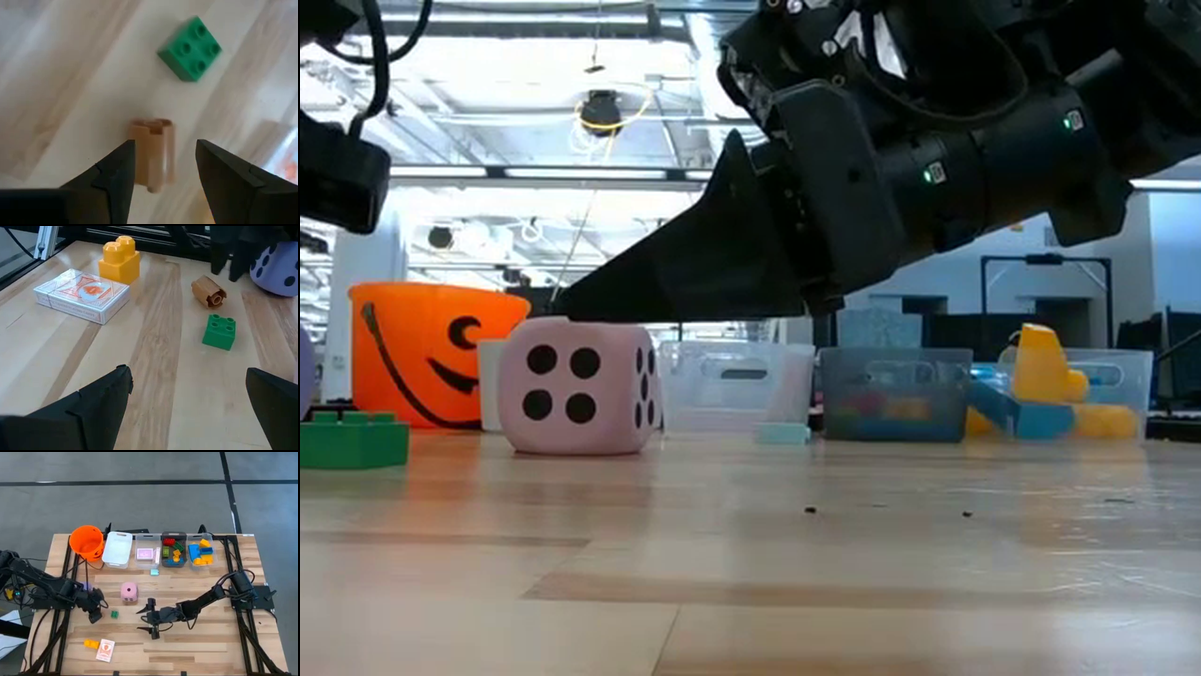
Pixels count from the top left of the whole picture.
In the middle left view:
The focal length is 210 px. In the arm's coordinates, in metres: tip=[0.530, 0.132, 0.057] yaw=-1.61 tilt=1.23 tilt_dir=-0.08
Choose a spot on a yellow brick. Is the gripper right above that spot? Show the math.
Yellow brick: pixel (121, 259)
Going straight down, the gripper lands at: (174, 434)
Gap right in the picture ≈ -0.073 m
Gap up in the picture ≈ 0.200 m
Picture right, in the arm's axes = (cos(yaw), sin(yaw)) = (cos(-1.61), sin(-1.61)) = (-0.039, -0.999)
Picture up, in the arm's axes = (-sin(yaw), cos(yaw)) = (0.999, -0.039)
Move = gap right × picture right + gap up × picture up = -0.073 × (-0.039, -0.999) + 0.200 × (0.999, -0.039) = (0.203, 0.065) m
New position = tip + move = (0.530, 0.132) + (0.203, 0.065) = (0.733, 0.197) m
Length of the move = √(0.203² + 0.065²) = 0.213 m
Lined up (within 0.02 m)? 0.213 ≥ 0.02, so no
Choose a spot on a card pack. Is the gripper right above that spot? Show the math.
Card pack: pixel (82, 295)
Going straight down, the gripper lands at: (174, 434)
Gap right in the picture ≈ -0.109 m
Gap up in the picture ≈ 0.143 m
Picture right, in the arm's axes = (cos(yaw), sin(yaw)) = (cos(-1.61), sin(-1.61)) = (-0.039, -0.999)
Picture up, in the arm's axes = (-sin(yaw), cos(yaw)) = (0.999, -0.039)
Move = gap right × picture right + gap up × picture up = -0.109 × (-0.039, -0.999) + 0.143 × (0.999, -0.039) = (0.147, 0.103) m
New position = tip + move = (0.530, 0.132) + (0.147, 0.103) = (0.677, 0.235) m
Length of the move = √(0.147² + 0.103²) = 0.179 m
Lined up (within 0.02 m)? 0.179 ≥ 0.02, so no
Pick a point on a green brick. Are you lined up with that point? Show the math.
Green brick: pixel (219, 331)
Going straight down, the gripper lands at: (174, 434)
Gap right in the picture ≈ 0.048 m
Gap up in the picture ≈ 0.102 m
Picture right, in the arm's axes = (cos(yaw), sin(yaw)) = (cos(-1.61), sin(-1.61)) = (-0.039, -0.999)
Picture up, in the arm's axes = (-sin(yaw), cos(yaw)) = (0.999, -0.039)
Move = gap right × picture right + gap up × picture up = 0.048 × (-0.039, -0.999) + 0.102 × (0.999, -0.039) = (0.100, -0.052) m
New position = tip + move = (0.530, 0.132) + (0.100, -0.052) = (0.630, 0.080) m
Length of the move = √(0.100² + (-0.052)²) = 0.113 m
Lined up (within 0.02 m)? 0.113 ≥ 0.02, so no
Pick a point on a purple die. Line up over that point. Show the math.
Purple die: pixel (288, 266)
Going straight down, the gripper lands at: (174, 434)
Gap right in the picture ≈ 0.163 m
Gap up in the picture ≈ 0.224 m
Picture right, in the arm's axes = (cos(yaw), sin(yaw)) = (cos(-1.61), sin(-1.61)) = (-0.039, -0.999)
Picture up, in the arm's axes = (-sin(yaw), cos(yaw)) = (0.999, -0.039)
Move = gap right × picture right + gap up × picture up = 0.163 × (-0.039, -0.999) + 0.224 × (0.999, -0.039) = (0.217, -0.172) m
New position = tip + move = (0.530, 0.132) + (0.217, -0.172) = (0.747, -0.040) m
Length of the move = √(0.217² + (-0.172)²) = 0.277 m
Lined up already (within 0.02 m)? 0.277 ≥ 0.02, so no
